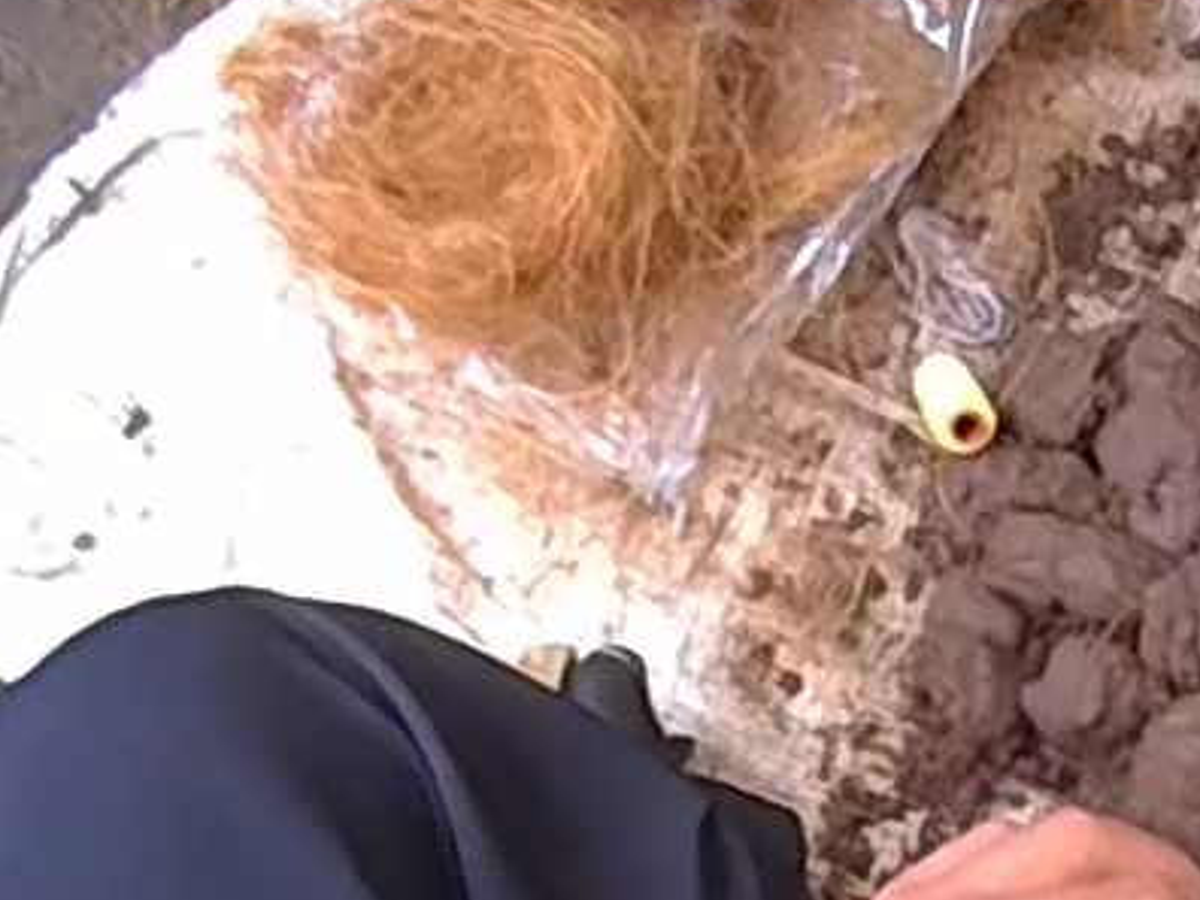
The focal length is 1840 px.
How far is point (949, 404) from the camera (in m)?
0.720
